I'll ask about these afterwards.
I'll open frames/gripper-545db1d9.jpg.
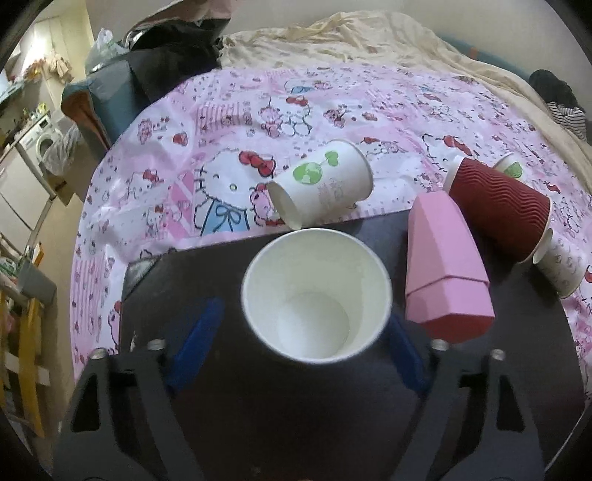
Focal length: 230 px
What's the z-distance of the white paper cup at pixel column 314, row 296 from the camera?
The camera sees the white paper cup at pixel column 314, row 296 at a depth of 14.6 cm.

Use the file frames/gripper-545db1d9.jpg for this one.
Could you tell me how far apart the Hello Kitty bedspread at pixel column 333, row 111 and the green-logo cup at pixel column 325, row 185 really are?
Going straight from the Hello Kitty bedspread at pixel column 333, row 111 to the green-logo cup at pixel column 325, row 185 covers 25.4 cm.

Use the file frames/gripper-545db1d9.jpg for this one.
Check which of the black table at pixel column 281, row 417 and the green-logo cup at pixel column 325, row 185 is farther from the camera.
Depth comparison of the black table at pixel column 281, row 417 and the green-logo cup at pixel column 325, row 185: the farther is the green-logo cup.

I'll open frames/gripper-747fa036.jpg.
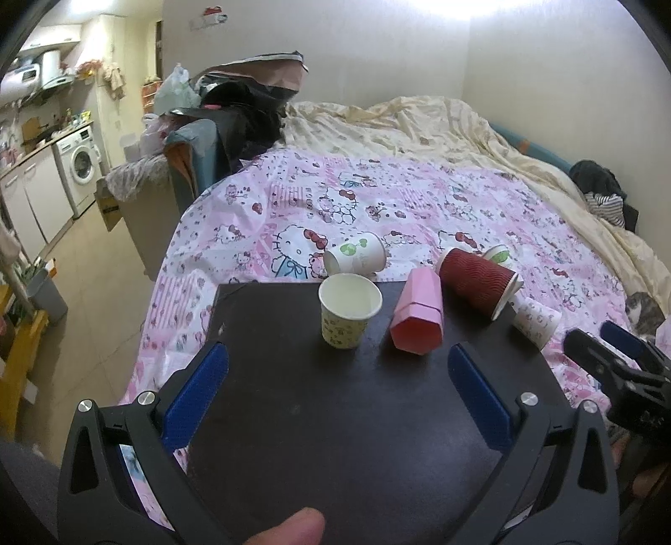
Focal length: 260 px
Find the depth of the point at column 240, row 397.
Along the camera's viewing axis, the point at column 240, row 397 is 24.4 cm out.

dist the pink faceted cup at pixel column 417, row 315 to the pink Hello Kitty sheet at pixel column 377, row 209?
The pink faceted cup at pixel column 417, row 315 and the pink Hello Kitty sheet at pixel column 377, row 209 sit about 36.5 cm from each other.

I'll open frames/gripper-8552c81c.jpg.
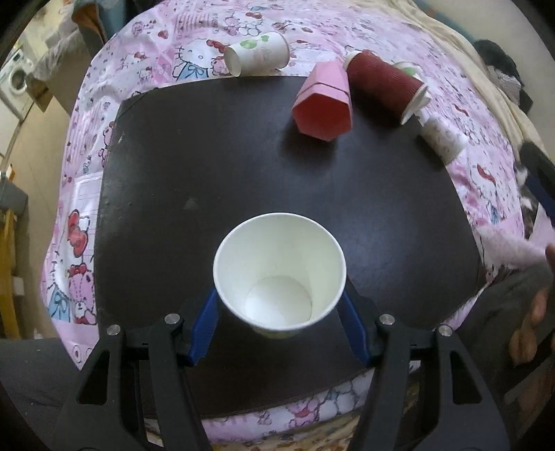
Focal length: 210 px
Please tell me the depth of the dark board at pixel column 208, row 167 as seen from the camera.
Along the camera's viewing axis, the dark board at pixel column 208, row 167 is 20.8 cm out.

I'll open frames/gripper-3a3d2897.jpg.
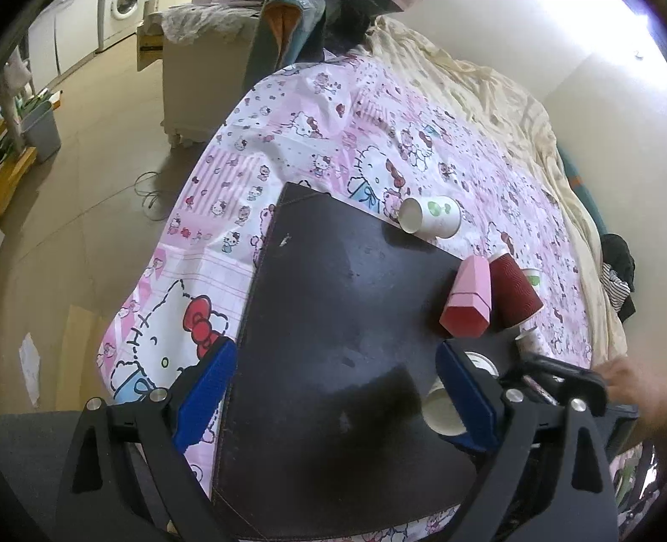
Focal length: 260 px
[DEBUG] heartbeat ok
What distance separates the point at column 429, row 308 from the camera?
In this image, the depth of the point at column 429, row 308 is roughly 33.5 cm.

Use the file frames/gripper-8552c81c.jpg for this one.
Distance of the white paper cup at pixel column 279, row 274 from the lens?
The white paper cup at pixel column 279, row 274 lies at roughly 12.4 cm from the camera.

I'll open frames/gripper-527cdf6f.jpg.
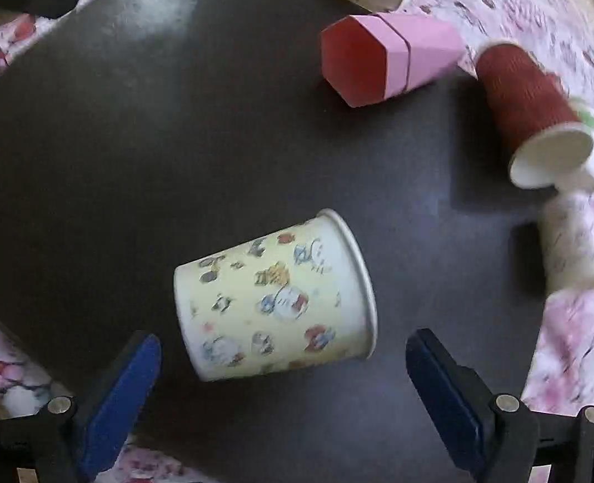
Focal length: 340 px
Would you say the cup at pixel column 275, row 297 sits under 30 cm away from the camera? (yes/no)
yes

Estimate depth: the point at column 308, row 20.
The range from the camera to the point at column 308, row 20 is 26.1 cm.

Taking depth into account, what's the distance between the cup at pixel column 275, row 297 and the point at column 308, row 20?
Taking depth into account, the cup at pixel column 275, row 297 and the point at column 308, row 20 are 25.9 cm apart.

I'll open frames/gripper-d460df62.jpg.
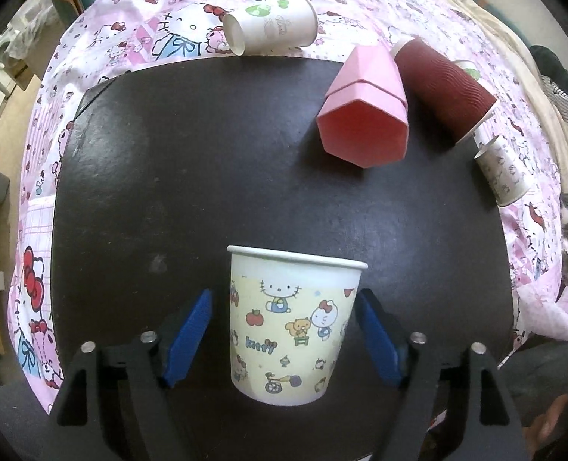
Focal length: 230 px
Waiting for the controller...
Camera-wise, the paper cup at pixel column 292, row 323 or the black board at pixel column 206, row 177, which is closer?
Checking the paper cup at pixel column 292, row 323 against the black board at pixel column 206, row 177, the one with less depth is the paper cup.

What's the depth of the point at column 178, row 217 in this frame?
The photo places the point at column 178, row 217 at a depth of 14.7 cm.

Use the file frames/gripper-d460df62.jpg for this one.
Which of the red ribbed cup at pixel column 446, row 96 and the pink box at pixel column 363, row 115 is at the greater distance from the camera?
Ranking the red ribbed cup at pixel column 446, row 96 and the pink box at pixel column 363, row 115 by depth, the farther comes out as the red ribbed cup.

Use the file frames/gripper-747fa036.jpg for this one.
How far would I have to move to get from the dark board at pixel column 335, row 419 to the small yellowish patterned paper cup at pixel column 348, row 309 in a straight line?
The distance of the dark board at pixel column 335, row 419 from the small yellowish patterned paper cup at pixel column 348, row 309 is about 12.0 cm.

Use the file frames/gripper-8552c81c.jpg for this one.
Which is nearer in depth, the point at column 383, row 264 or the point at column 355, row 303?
In the comparison between the point at column 383, row 264 and the point at column 355, row 303, the closer to the camera is the point at column 355, row 303.

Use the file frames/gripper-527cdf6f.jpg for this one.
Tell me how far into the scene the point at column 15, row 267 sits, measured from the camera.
From where the picture was taken, the point at column 15, row 267 is about 15.7 cm away.

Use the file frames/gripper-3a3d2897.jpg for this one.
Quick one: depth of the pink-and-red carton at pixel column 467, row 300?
The camera sees the pink-and-red carton at pixel column 467, row 300 at a depth of 29.6 cm.

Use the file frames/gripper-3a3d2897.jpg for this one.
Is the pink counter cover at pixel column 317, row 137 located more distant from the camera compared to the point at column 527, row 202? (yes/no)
no

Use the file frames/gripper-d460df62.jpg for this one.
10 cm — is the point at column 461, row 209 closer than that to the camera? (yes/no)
no

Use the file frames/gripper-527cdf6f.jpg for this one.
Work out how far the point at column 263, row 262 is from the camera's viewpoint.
The point at column 263, row 262 sits 13.1 cm from the camera.

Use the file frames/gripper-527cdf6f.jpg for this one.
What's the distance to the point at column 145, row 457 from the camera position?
The point at column 145, row 457 appears at a camera distance of 15.2 cm.

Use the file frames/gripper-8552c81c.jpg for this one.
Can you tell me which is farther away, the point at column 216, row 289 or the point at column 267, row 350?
As for the point at column 216, row 289 and the point at column 267, row 350, the farther away is the point at column 267, row 350.

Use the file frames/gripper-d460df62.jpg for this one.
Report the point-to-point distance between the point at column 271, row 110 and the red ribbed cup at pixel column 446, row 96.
The distance of the point at column 271, row 110 from the red ribbed cup at pixel column 446, row 96 is about 18.5 cm.

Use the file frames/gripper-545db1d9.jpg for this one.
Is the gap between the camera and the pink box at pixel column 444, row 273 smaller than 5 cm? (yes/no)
no

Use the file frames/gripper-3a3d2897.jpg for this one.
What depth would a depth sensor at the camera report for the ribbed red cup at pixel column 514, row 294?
From the look of it, the ribbed red cup at pixel column 514, row 294 is 35.9 cm from the camera.

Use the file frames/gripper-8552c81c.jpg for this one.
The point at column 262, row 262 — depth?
Measured from the camera, the point at column 262, row 262 is 12.2 cm away.

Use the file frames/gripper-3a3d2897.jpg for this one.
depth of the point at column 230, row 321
The point at column 230, row 321 sits 22.4 cm from the camera.

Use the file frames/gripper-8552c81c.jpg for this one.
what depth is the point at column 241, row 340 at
The distance between the lens and the point at column 241, row 340 is 16.2 cm.

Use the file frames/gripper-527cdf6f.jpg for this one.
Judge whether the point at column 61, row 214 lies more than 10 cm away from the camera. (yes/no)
yes

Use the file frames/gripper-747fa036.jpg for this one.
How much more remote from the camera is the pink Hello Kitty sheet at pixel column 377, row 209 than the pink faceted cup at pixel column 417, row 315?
From the viewpoint, the pink Hello Kitty sheet at pixel column 377, row 209 is farther than the pink faceted cup at pixel column 417, row 315 by approximately 31.0 cm.

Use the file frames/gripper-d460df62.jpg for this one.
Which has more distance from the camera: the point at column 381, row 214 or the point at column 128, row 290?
Comparing how far the point at column 128, row 290 and the point at column 381, row 214 are from the camera, the farther is the point at column 381, row 214.

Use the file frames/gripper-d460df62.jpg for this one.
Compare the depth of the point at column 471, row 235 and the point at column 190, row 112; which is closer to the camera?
Measured from the camera, the closer of the point at column 471, row 235 and the point at column 190, row 112 is the point at column 190, row 112.

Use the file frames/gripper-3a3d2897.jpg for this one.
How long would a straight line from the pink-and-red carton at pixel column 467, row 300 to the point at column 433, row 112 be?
A straight line from the pink-and-red carton at pixel column 467, row 300 to the point at column 433, row 112 would be 65.1 cm long.

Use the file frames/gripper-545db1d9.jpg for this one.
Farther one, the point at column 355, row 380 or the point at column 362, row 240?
Of the point at column 355, row 380 and the point at column 362, row 240, the more remote from the camera is the point at column 362, row 240.

